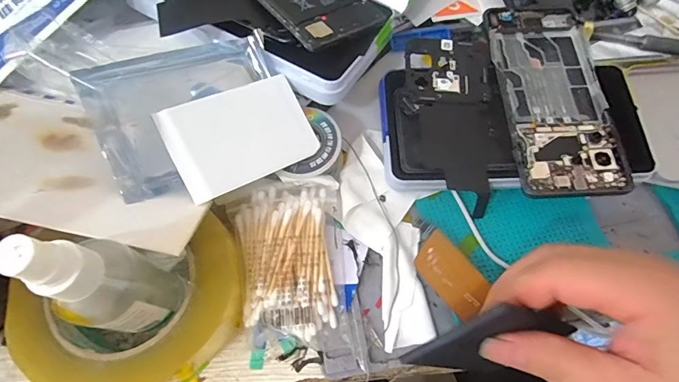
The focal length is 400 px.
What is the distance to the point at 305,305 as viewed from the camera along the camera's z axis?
24.9cm

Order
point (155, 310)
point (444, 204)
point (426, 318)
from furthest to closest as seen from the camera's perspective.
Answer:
1. point (444, 204)
2. point (426, 318)
3. point (155, 310)

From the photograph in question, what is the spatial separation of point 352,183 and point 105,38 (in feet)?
0.701

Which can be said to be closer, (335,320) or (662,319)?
(662,319)

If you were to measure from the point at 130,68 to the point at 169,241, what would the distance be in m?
0.107

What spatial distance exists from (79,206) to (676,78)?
423 mm

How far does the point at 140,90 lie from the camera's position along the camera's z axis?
23.5 cm

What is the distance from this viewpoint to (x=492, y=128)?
0.971 ft

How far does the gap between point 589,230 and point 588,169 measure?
0.151ft

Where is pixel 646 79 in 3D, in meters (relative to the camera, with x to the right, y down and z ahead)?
(0.238, -0.087, 0.311)

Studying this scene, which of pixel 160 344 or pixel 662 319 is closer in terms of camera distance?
pixel 662 319

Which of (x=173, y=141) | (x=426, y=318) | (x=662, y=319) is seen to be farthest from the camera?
(x=426, y=318)

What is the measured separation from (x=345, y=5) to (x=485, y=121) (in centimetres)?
13.3

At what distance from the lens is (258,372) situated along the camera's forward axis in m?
0.254

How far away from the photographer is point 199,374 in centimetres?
25.2

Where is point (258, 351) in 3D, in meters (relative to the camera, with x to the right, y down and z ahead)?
(-0.052, 0.103, 0.258)

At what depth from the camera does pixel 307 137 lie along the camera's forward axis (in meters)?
0.265

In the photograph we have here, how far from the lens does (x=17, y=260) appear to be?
13.8 centimetres

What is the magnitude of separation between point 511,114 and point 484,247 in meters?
0.096

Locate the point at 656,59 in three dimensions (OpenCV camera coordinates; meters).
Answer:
(0.253, -0.105, 0.321)

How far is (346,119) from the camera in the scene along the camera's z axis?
31.5 centimetres

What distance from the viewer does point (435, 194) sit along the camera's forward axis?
291 millimetres
